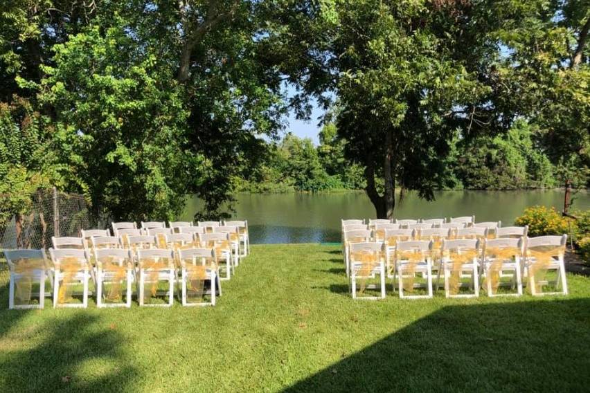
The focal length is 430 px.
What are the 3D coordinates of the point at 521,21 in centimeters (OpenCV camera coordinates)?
(765, -592, 1461)

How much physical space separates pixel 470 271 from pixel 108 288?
6.22m

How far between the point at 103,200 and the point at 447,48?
1233cm

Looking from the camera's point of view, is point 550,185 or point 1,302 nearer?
point 1,302

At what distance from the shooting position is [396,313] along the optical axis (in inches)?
229

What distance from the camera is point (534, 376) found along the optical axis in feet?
12.9

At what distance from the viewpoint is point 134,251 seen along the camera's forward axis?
762 centimetres

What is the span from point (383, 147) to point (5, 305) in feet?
46.1

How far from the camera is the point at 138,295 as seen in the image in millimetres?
6902

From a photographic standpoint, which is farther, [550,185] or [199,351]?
[550,185]

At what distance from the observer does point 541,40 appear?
13.3 m

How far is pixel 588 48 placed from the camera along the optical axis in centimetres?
1595

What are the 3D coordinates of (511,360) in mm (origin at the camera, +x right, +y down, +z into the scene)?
(2157, 1632, 4301)

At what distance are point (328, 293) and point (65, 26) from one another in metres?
13.6

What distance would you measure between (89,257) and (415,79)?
10.3m

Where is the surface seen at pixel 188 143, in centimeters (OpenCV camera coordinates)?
(-414, -207, 1683)

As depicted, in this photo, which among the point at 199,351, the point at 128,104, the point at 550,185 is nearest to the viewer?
the point at 199,351

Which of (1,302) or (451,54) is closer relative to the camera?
(1,302)

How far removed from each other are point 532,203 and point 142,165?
41290 millimetres

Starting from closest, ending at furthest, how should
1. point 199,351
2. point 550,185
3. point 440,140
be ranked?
1. point 199,351
2. point 440,140
3. point 550,185

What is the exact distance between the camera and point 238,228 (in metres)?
10.2

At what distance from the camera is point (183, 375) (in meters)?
4.21

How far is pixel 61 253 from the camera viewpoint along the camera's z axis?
6.34m
